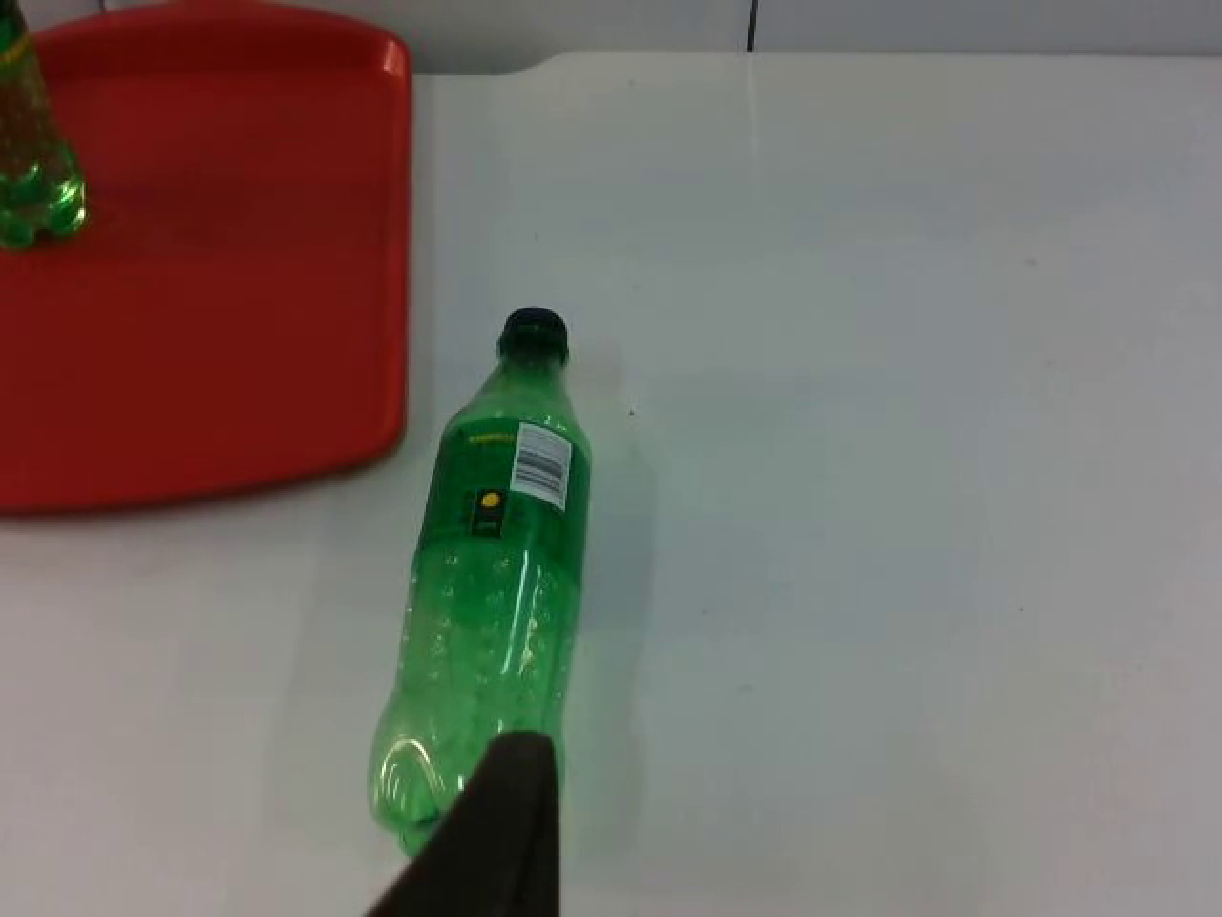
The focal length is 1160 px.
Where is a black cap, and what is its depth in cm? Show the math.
Position in the image: (535, 335)
Endpoints: (502, 329), (566, 337)
Apparent span = √((566 − 502)² + (337 − 329)²) = 64 px
Actual span ≈ 2.9 cm
Distance = focal length × actual span ÷ apparent span = 1160 × 2.9 ÷ 64 = 52.6 cm
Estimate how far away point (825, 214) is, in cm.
62.3
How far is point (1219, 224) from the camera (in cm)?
61.9
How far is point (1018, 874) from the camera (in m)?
0.396
